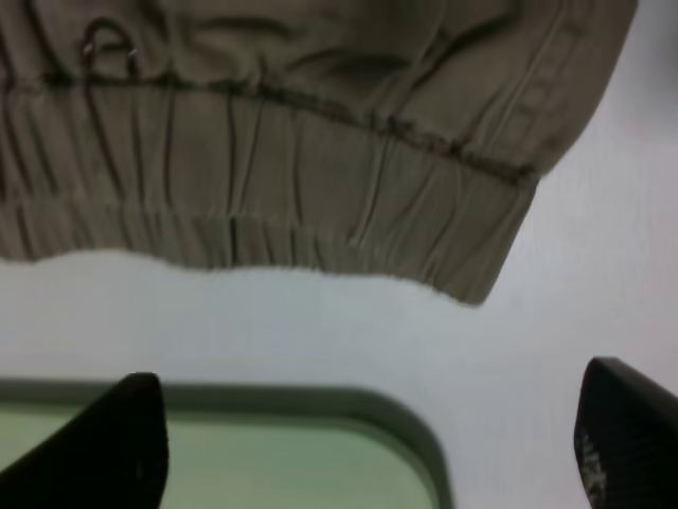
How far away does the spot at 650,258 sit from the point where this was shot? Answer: 19 centimetres
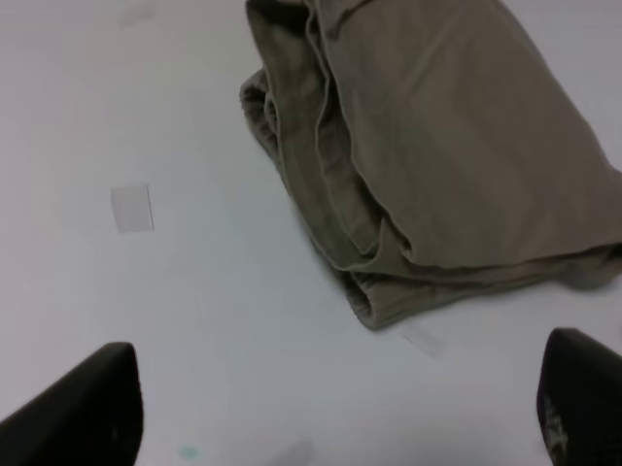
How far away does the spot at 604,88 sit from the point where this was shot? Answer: 49 centimetres
